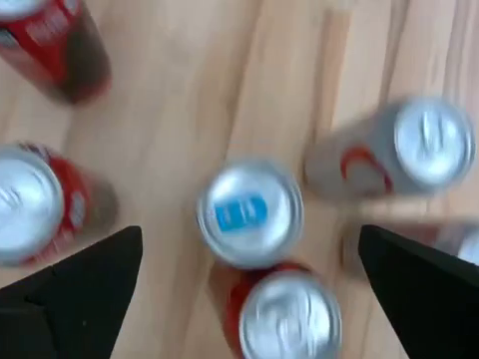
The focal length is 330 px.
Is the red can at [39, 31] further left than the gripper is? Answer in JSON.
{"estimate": true}
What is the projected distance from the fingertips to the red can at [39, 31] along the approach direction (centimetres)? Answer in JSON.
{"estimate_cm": 9.5}
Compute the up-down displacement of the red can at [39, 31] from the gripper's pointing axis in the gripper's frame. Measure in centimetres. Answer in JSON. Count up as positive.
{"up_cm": 7.1}
